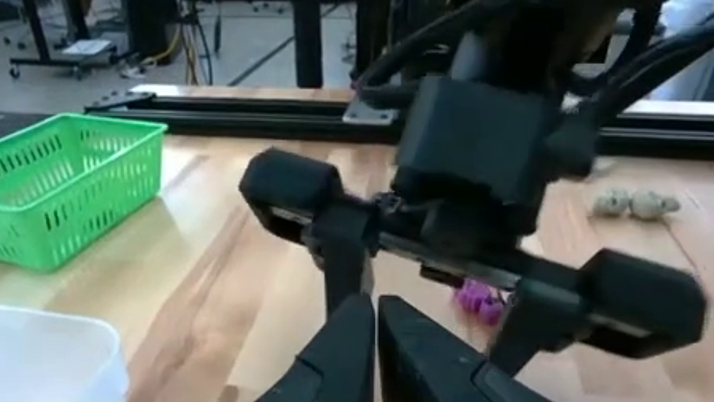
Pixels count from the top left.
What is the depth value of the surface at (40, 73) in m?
The camera depth at the surface at (40, 73) is 3.917m.
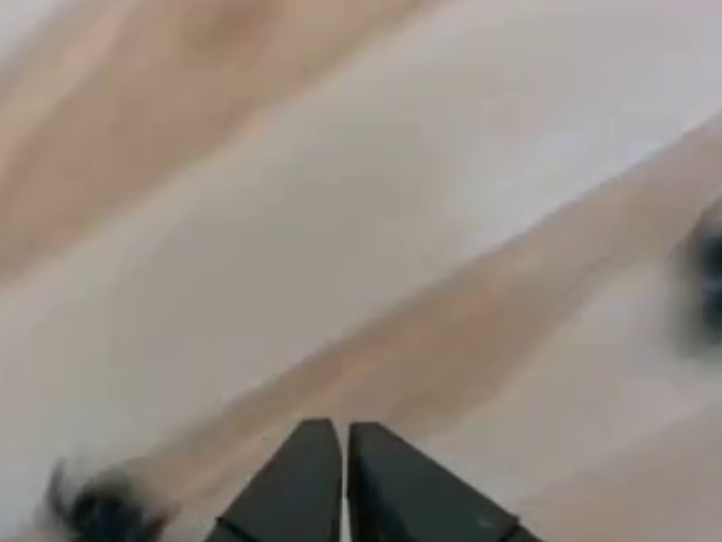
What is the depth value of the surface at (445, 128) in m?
The camera depth at the surface at (445, 128) is 0.157m.
